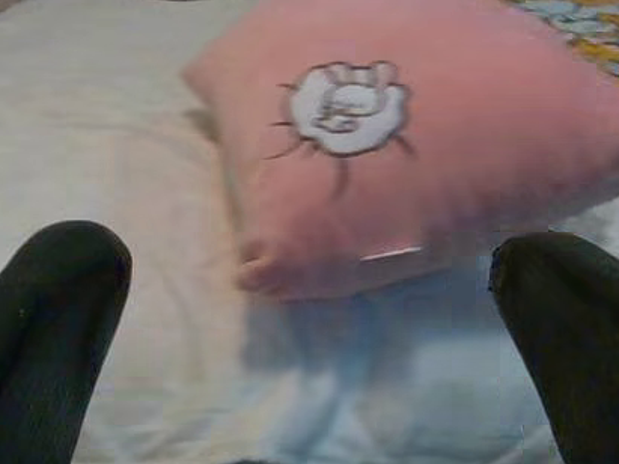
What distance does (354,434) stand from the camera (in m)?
0.368

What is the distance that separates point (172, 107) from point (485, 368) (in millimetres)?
455

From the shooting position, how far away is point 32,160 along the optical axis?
556 mm

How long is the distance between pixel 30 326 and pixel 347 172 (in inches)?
10.93

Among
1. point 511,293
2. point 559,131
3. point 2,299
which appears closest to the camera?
point 2,299

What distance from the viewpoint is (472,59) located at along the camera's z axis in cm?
36.7

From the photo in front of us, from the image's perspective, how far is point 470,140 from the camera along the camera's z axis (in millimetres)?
340

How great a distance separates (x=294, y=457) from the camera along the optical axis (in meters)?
0.351

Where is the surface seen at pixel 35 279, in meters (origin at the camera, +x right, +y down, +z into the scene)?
(-0.035, 0.006, 0.077)

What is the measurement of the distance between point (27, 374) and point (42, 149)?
1.855ft

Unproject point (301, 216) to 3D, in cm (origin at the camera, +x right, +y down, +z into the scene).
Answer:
(-0.4, -0.8, 33.2)

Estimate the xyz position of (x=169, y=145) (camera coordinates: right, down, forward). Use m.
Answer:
(-0.137, -0.084, 0.598)

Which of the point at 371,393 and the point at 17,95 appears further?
the point at 17,95

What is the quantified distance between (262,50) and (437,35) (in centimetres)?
12.4

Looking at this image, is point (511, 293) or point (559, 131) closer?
point (511, 293)

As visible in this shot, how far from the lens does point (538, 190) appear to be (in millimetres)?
345

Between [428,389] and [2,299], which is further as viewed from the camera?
[428,389]

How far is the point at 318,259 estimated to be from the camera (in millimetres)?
333

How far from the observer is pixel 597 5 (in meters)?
1.169

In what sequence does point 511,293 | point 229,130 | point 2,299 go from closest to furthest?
point 2,299
point 511,293
point 229,130

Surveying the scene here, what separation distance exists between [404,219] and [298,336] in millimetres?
108

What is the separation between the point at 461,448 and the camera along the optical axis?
14.85 inches

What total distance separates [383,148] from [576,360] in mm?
263
